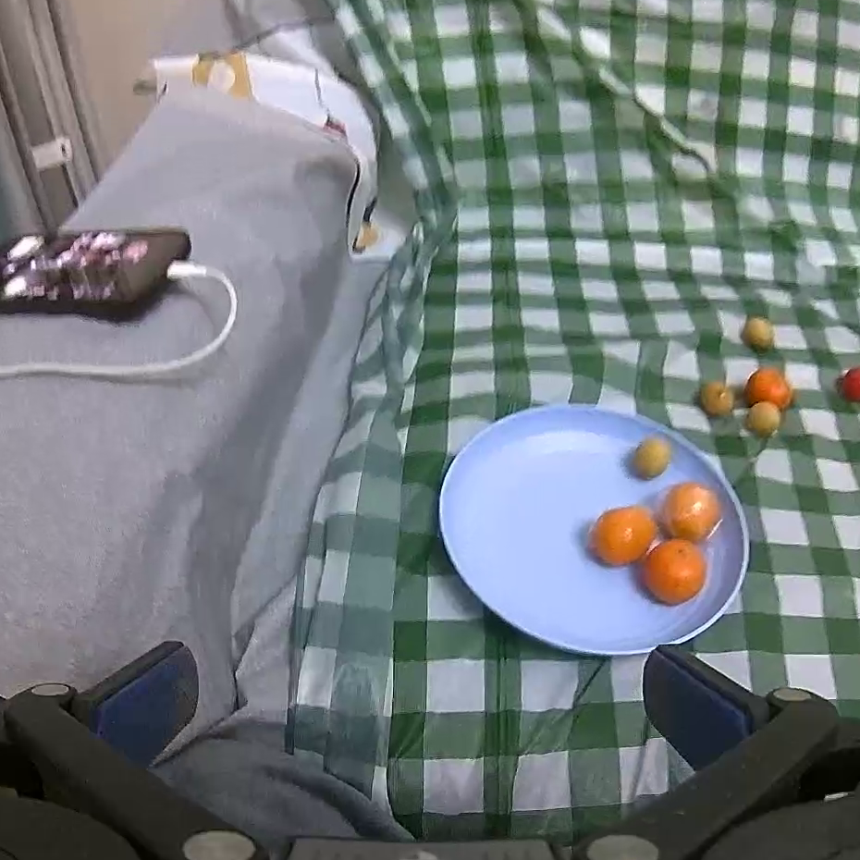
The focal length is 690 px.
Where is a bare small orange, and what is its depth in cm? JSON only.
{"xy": [620, 535], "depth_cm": 40.4}
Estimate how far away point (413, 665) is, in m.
0.376
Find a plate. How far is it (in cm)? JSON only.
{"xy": [523, 494], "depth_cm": 44.9}
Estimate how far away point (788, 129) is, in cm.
62.0
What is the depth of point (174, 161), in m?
0.457
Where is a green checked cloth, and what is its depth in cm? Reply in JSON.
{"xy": [672, 105], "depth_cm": 62.8}
